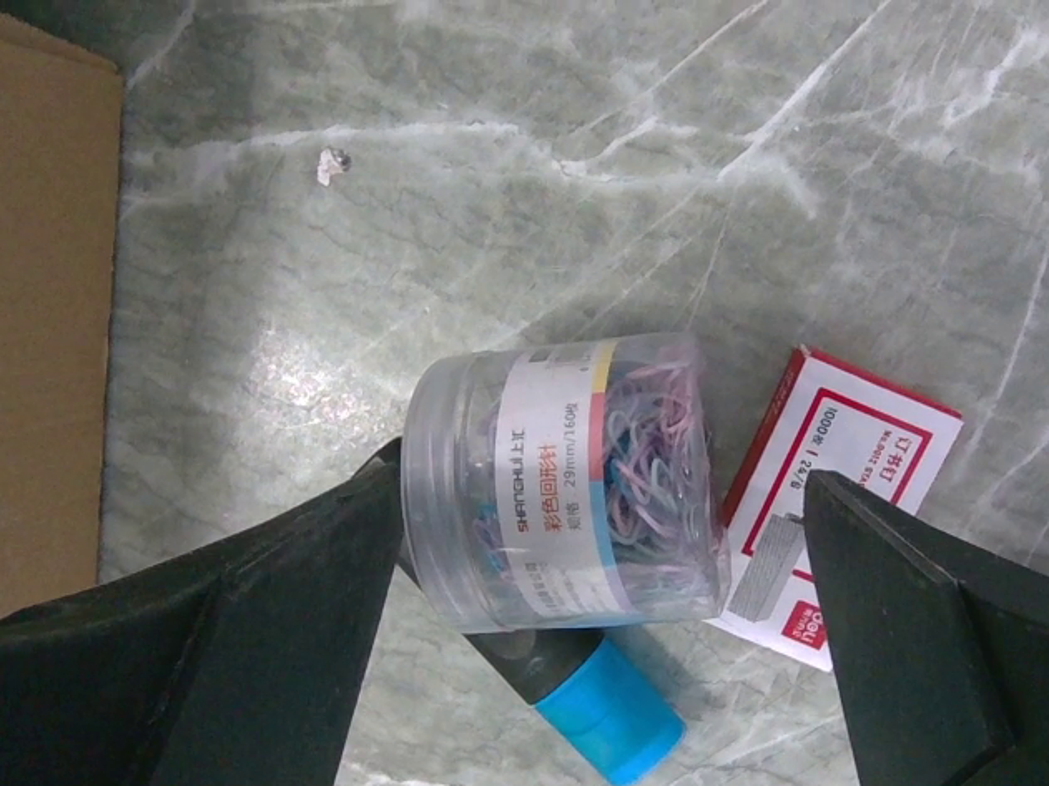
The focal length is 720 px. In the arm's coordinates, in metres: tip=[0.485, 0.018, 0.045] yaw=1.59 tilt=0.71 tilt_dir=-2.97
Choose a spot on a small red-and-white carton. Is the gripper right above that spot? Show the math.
Small red-and-white carton: at (850, 424)
Where the gripper would land: (603, 485)
Gap right in the image ≈ 0.052 m
Gap up in the image ≈ 0.011 m
Image right, in the arm's axes = (cos(yaw), sin(yaw)) = (cos(1.59), sin(1.59)) = (-0.019, 1.000)
Image up, in the arm's axes = (-sin(yaw), cos(yaw)) = (-1.000, -0.019)
Move = gap right · image right + gap up · image up = 0.052 · (-0.019, 1.000) + 0.011 · (-1.000, -0.019) = (-0.012, 0.052) m
Goal = tip + move = (0.485, 0.018) + (-0.012, 0.052) = (0.473, 0.070) m
Length of the move = √((-0.012)² + 0.052²) = 0.053 m
Lined up (within 0.02 m)? 0.053 ≥ 0.02, so no
